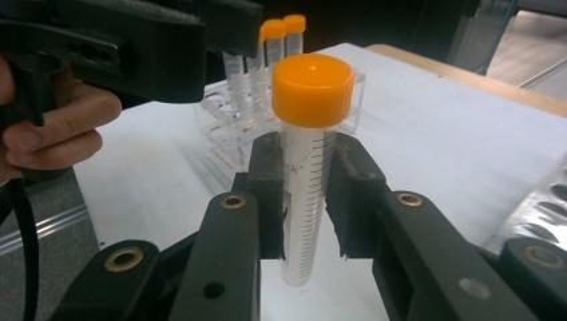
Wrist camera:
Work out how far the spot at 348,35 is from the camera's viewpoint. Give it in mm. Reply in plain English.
From the viewpoint of this photo, the spot at 348,35 is 1342 mm away.
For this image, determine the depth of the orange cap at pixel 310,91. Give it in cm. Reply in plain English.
The estimated depth of the orange cap at pixel 310,91 from the camera is 6.1 cm.
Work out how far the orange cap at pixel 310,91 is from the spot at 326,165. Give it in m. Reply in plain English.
Measured in 3D, the distance from the orange cap at pixel 310,91 to the spot at 326,165 is 0.024 m.
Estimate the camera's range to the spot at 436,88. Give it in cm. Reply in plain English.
The camera sees the spot at 436,88 at a depth of 42.0 cm.
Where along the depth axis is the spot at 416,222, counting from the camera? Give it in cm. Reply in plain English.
The distance between the lens and the spot at 416,222 is 6.4 cm.
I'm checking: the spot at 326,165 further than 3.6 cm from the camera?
Yes
